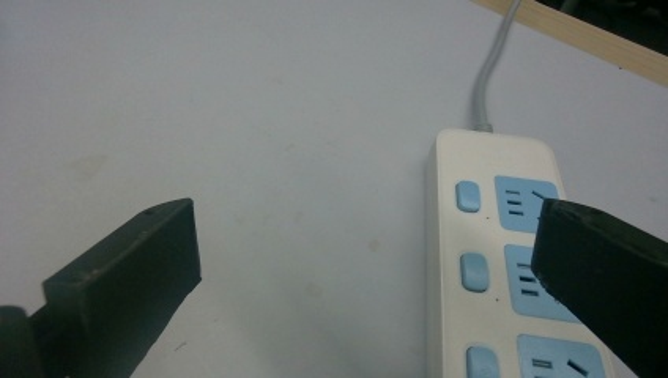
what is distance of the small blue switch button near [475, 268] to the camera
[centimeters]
16.1
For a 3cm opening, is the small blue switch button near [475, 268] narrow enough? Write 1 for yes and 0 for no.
1
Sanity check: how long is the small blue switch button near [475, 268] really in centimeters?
1.9
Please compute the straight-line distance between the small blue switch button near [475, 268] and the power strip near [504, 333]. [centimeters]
2.9
